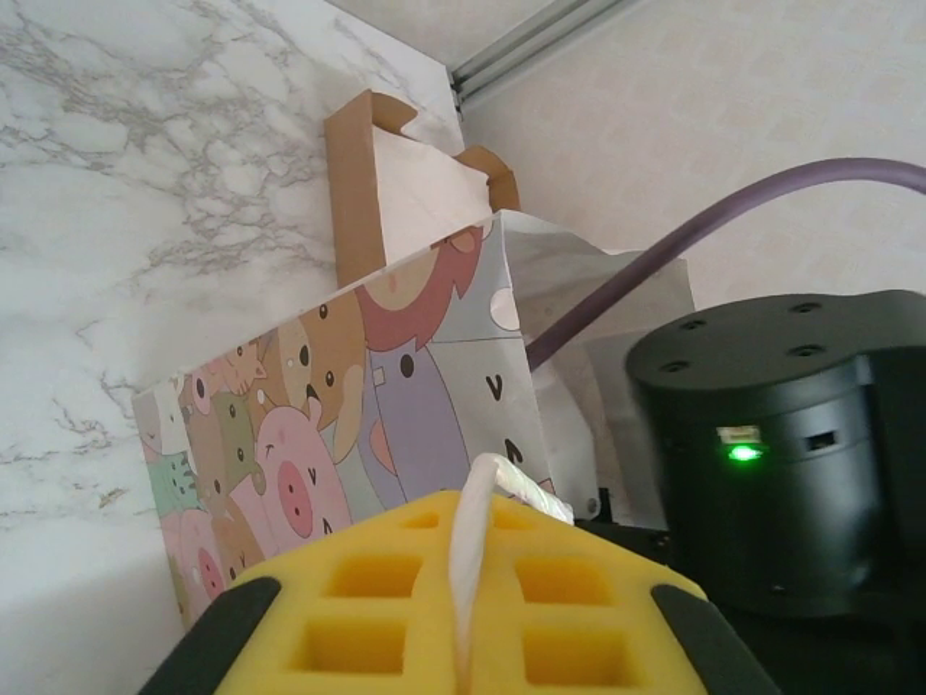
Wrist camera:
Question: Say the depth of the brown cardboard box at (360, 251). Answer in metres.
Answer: 0.429 m.

